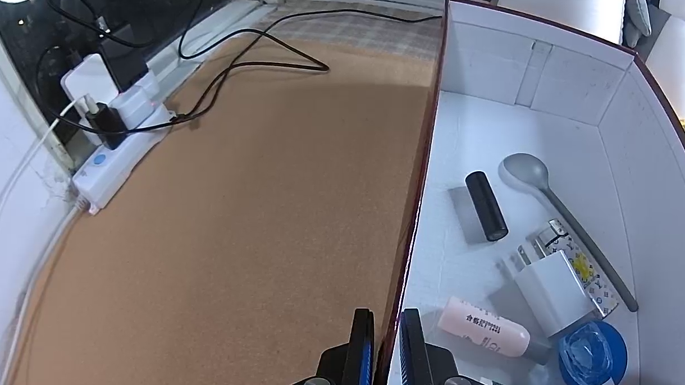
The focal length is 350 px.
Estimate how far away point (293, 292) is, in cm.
21.8
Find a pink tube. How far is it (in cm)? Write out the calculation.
Position in the image: (486, 329)
Edges: (478, 345), (492, 312)
Apparent size = sqrt((492 - 478)^2 + (345 - 312)^2) = 36 px
Physical size: about 2.1 cm
Depth = focal length * physical size / apparent size = 350 * 2.1 / 36 = 20.4 cm
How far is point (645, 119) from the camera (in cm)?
22.4
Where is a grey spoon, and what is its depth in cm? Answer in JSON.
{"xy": [556, 205], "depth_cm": 25.7}
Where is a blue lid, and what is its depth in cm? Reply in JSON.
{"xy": [593, 357], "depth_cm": 17.8}
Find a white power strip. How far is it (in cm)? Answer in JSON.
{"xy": [115, 155], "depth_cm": 24.7}
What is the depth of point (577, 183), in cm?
27.6
